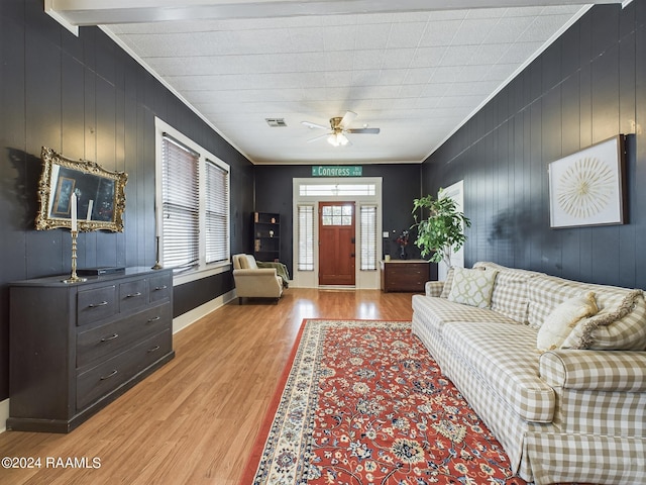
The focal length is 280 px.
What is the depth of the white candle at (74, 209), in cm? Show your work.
Endpoints: (73, 192), (73, 232)
Real size ≈ 27.6 cm
Size in pixels = 232 - 192 = 40 px
Depth = focal length · real size / size in pixels = 280 · 27.6 / 40 = 193.2 cm
